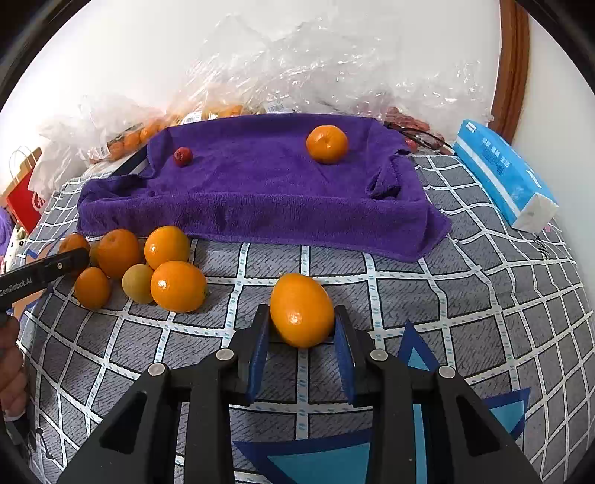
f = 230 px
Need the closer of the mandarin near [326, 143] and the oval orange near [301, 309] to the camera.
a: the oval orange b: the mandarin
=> a
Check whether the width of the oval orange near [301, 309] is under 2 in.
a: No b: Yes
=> b
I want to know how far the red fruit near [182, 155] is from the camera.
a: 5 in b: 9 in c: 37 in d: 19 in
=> b
